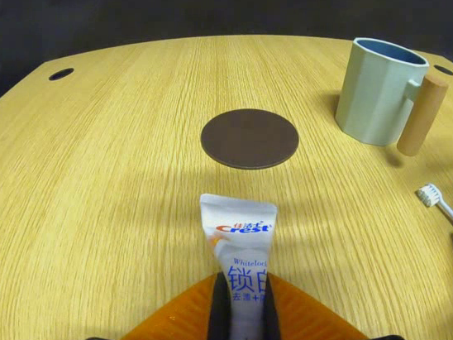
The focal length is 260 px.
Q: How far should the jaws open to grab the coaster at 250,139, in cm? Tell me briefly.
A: The real width of the coaster at 250,139 is roughly 8.8 cm.
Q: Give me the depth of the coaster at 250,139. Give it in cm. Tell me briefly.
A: The coaster at 250,139 is at a depth of 23.2 cm.
